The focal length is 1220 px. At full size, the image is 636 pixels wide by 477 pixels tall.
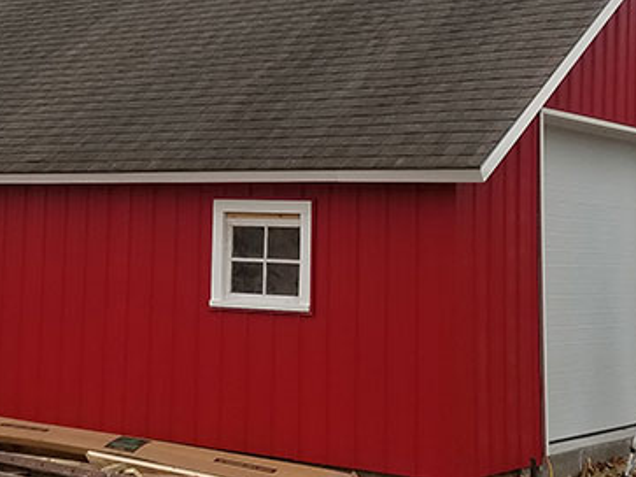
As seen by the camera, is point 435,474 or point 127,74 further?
point 127,74

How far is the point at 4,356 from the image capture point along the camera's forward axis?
360 inches

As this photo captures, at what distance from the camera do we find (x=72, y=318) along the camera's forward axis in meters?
8.87

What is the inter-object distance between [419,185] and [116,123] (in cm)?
262

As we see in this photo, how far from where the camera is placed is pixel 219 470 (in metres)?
7.57

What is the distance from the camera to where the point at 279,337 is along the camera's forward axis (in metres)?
8.03

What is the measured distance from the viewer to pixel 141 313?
8542mm

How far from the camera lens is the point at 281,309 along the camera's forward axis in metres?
7.98

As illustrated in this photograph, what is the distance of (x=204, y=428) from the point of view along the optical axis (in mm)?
8294

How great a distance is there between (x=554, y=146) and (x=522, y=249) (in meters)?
0.99

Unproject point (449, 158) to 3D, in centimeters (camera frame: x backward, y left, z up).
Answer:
(-712, -74, 46)

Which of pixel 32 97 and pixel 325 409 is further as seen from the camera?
pixel 32 97

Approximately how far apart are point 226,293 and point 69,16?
4.64 m

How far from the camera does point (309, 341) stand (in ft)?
26.0

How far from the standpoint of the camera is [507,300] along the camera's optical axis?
7.92m

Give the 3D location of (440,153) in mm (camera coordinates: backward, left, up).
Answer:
(-7212, -695, 492)

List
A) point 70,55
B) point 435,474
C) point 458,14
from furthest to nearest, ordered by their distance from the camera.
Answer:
point 70,55 > point 458,14 > point 435,474

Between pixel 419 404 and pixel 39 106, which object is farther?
pixel 39 106

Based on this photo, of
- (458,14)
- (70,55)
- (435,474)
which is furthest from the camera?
(70,55)

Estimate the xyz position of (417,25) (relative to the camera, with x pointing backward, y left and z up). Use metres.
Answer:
(-9.01, -0.71, 1.54)

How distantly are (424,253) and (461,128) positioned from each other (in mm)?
777

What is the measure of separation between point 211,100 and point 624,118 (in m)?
3.00

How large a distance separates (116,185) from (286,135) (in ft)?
4.69
